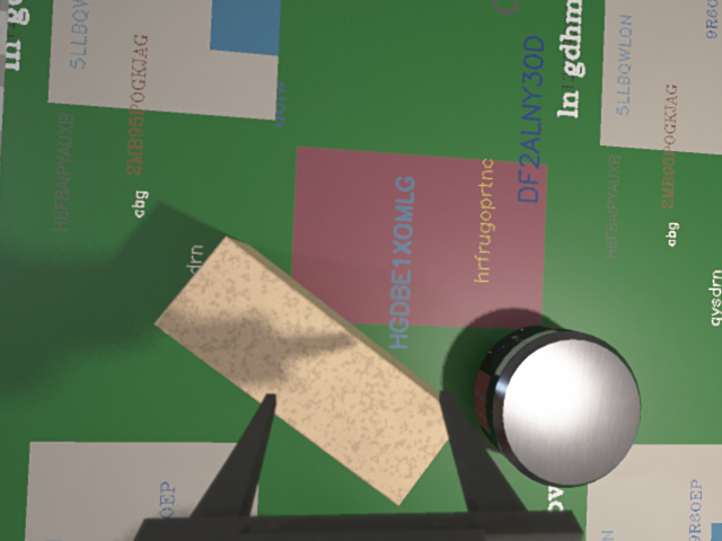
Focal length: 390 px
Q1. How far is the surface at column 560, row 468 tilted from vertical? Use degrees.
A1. 90

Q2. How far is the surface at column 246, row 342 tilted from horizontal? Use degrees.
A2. 0

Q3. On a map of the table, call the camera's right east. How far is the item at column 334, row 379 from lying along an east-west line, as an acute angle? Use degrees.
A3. 38

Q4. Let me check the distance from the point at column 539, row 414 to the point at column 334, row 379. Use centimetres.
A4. 11

